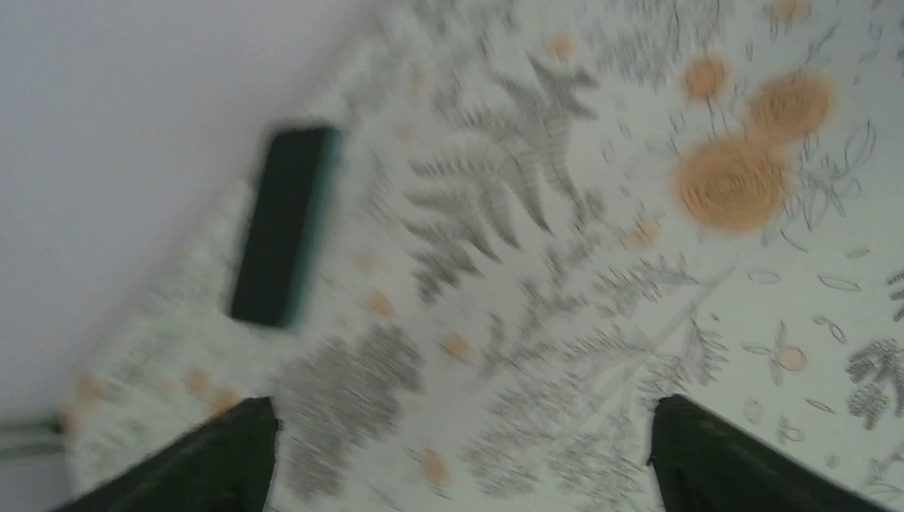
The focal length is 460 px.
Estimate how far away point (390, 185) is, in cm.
29.6
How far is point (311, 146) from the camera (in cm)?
33.2
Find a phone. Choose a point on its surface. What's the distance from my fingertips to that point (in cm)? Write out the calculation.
Where the fingertips would meet: pixel (462, 421), depth ≈ 9.5 cm
Phone: pixel (300, 160), depth ≈ 33.4 cm
Forward = object depth − fingertip depth = 33.4 − 9.5 = 23.9 cm
Right of the fingertips ≈ -11.3 cm
Down from the fingertips ≈ -10.3 cm
Straight-line distance = √(forward² + right² + down²) = √(23.9² + (-11.3)² + (-10.3)²) = 28.4 cm
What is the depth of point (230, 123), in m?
0.34
